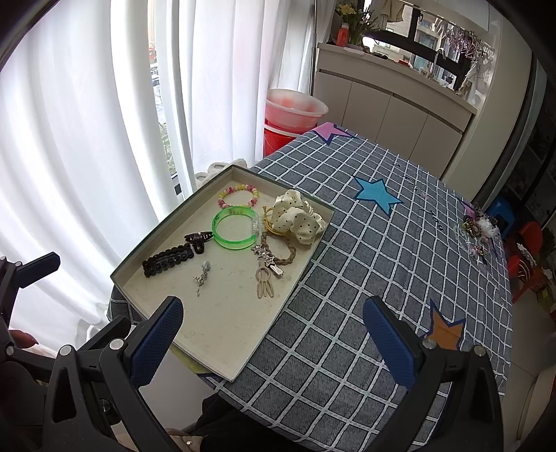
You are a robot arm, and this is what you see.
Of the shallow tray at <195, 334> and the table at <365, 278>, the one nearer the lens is the shallow tray.
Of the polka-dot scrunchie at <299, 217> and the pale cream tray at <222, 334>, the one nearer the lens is the pale cream tray.
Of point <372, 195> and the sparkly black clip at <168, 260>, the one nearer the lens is the sparkly black clip at <168, 260>.
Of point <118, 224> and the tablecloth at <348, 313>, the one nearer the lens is the tablecloth at <348, 313>.
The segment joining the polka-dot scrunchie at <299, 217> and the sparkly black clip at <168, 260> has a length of 19.4 centimetres.
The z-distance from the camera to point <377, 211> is 39.2 centimetres.
